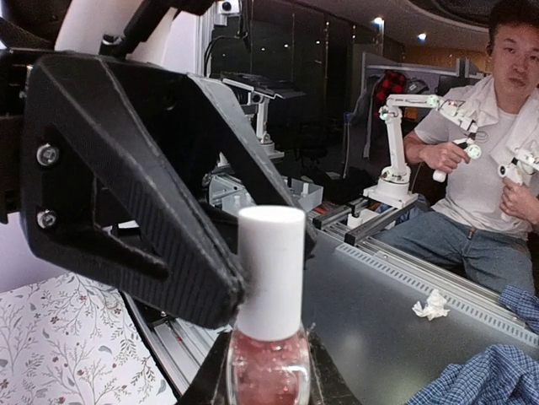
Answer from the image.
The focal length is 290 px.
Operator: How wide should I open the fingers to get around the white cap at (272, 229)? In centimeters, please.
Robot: 1.2 centimeters.
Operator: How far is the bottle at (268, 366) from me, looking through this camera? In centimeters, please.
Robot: 6.2 centimeters.
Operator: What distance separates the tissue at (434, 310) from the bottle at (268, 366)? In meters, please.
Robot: 0.500 meters.
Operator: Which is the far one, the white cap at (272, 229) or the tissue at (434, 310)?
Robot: The tissue.
